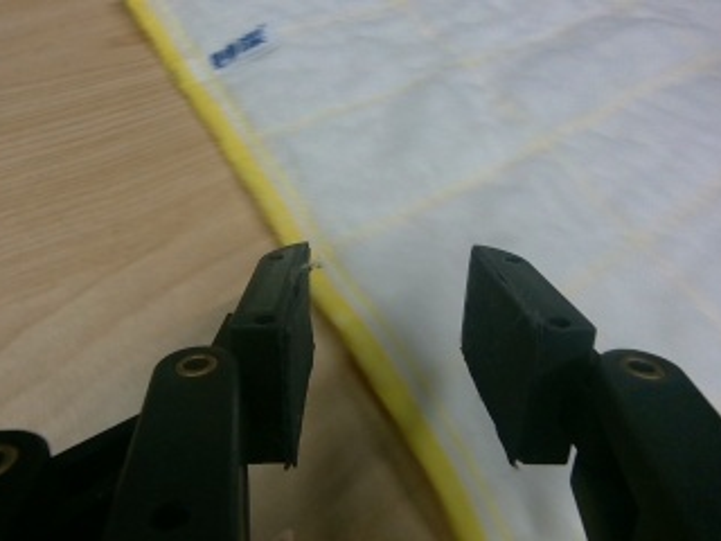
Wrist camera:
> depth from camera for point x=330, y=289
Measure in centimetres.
13.5 centimetres, roughly.
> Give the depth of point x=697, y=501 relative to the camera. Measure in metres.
Around 0.048 metres.
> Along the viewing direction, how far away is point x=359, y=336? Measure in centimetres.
The depth is 12.8 centimetres.
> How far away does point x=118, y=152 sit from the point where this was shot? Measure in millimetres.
152 millimetres from the camera.
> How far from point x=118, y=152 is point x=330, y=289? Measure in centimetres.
Estimated: 8.2 centimetres.
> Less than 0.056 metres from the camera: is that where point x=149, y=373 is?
no
